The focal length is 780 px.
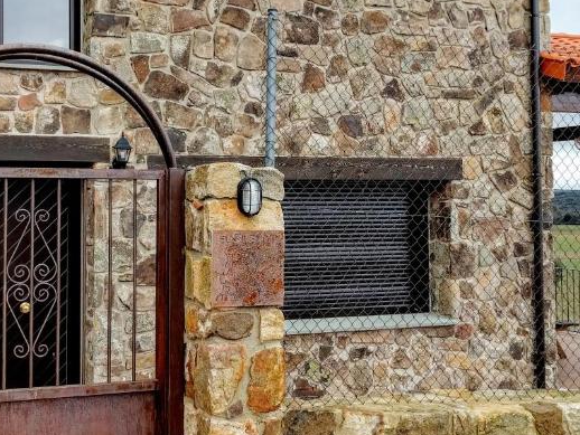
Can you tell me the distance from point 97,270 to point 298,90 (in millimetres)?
2281

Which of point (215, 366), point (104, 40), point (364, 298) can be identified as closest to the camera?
point (215, 366)

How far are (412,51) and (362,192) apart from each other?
1377mm

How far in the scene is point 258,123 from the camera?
6675 mm

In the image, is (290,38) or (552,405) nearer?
(552,405)

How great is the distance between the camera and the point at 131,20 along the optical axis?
6.21 m

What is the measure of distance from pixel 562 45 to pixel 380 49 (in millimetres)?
2712

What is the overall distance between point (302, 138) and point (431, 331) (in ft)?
7.04

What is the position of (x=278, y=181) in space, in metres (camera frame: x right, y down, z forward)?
(-0.06, -0.17, 3.73)

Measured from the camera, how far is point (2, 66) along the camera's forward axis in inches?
235

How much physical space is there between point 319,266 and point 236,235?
350 centimetres

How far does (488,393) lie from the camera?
4809mm

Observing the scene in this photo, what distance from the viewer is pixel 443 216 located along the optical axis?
24.3 feet

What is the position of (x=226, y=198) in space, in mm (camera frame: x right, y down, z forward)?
(-294, -89, 3603)

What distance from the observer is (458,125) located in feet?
24.2

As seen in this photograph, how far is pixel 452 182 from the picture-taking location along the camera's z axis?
740cm

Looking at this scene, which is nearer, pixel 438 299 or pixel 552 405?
pixel 552 405

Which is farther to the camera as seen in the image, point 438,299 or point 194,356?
point 438,299

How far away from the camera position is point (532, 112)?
7.63m

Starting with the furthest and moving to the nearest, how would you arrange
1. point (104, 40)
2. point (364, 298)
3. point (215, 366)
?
point (364, 298) → point (104, 40) → point (215, 366)

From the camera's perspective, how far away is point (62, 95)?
6.17 m

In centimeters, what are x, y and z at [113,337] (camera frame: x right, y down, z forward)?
(-140, 94, 617)

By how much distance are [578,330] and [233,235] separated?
8.35 meters
